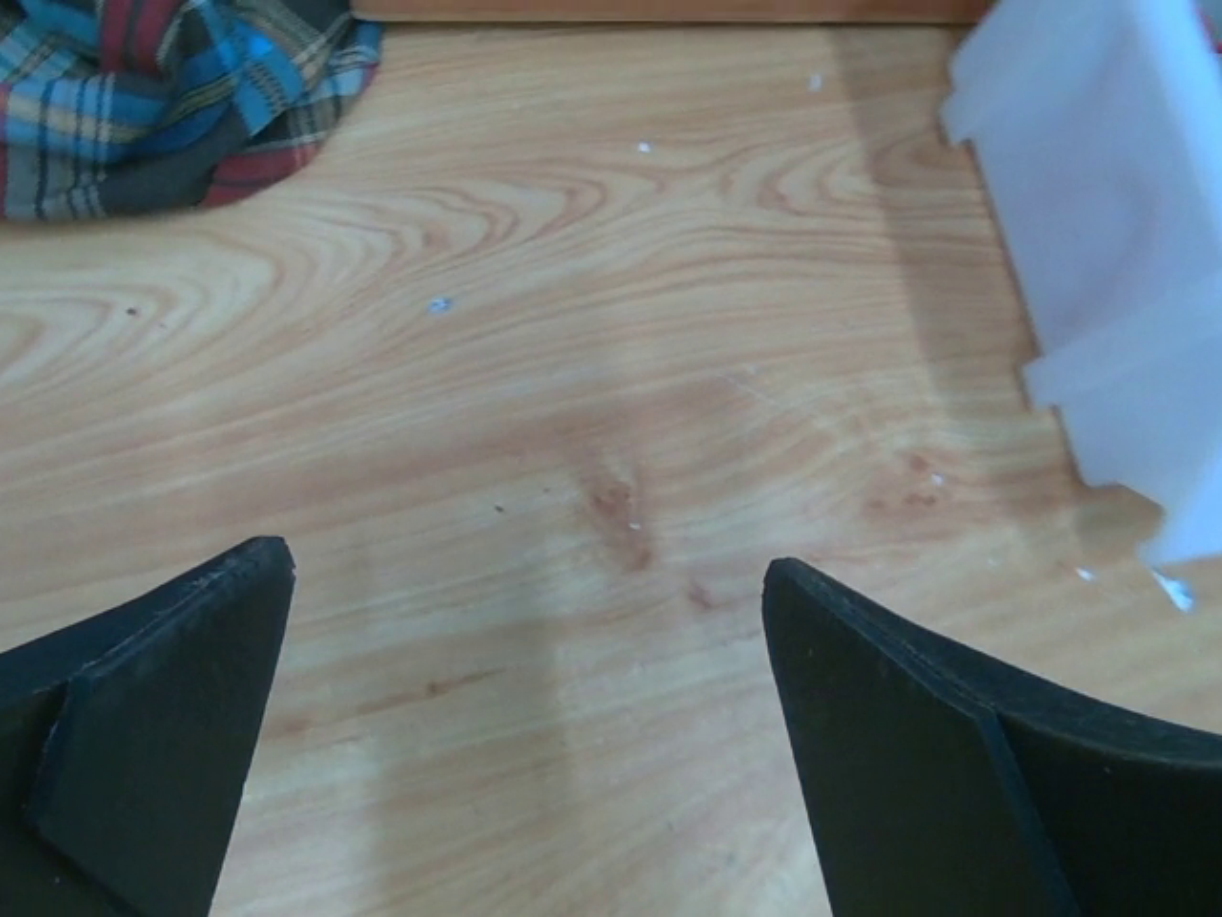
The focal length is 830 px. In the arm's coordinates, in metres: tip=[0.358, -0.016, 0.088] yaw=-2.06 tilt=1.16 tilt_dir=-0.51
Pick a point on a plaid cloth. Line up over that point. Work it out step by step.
Plaid cloth: pixel (18, 109)
Where the gripper would land: (510, 614)
Error right in the image ≈ -0.131 m
Error up in the image ≈ 0.119 m
Image right, in the arm's axes = (cos(yaw), sin(yaw)) = (cos(-2.06), sin(-2.06)) = (-0.470, -0.883)
Image up, in the arm's axes = (-sin(yaw), cos(yaw)) = (0.883, -0.470)
Move = error right × image right + error up × image up = -0.131 × (-0.470, -0.883) + 0.119 × (0.883, -0.470) = (0.167, 0.060) m
New position = tip + move = (0.358, -0.016) + (0.167, 0.060) = (0.525, 0.044) m
Distance to move = √(0.167² + 0.060²) = 0.177 m
Lined up already (within 0.02 m)? 0.177 ≥ 0.02, so no
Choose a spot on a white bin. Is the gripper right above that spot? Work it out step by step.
White bin: pixel (1091, 106)
Where the gripper would land: (510, 614)
Error right in the image ≈ 0.150 m
Error up in the image ≈ 0.132 m
Image right, in the arm's axes = (cos(yaw), sin(yaw)) = (cos(-2.06), sin(-2.06)) = (-0.470, -0.883)
Image up, in the arm's axes = (-sin(yaw), cos(yaw)) = (0.883, -0.470)
Move = error right × image right + error up × image up = 0.150 × (-0.470, -0.883) + 0.132 × (0.883, -0.470) = (0.046, -0.194) m
New position = tip + move = (0.358, -0.016) + (0.046, -0.194) = (0.404, -0.210) m
Distance to move = √(0.046² + (-0.194)²) = 0.199 m
Lined up (within 0.02 m)? 0.199 ≥ 0.02, so no
